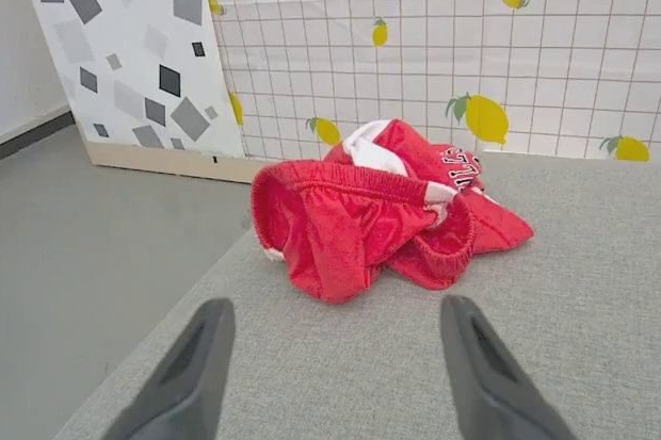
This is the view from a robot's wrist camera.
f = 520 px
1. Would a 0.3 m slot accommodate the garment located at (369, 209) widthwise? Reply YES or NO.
YES
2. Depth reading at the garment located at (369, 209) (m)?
approximately 0.340 m
